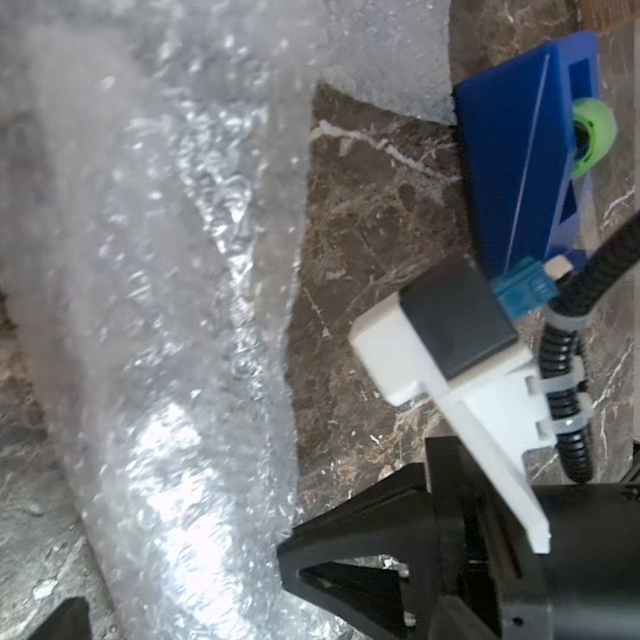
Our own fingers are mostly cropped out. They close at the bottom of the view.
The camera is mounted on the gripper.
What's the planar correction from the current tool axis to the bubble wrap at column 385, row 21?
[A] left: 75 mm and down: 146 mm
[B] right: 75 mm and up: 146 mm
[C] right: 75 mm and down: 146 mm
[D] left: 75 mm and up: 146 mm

B

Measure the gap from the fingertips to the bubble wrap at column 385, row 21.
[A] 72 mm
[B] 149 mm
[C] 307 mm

C

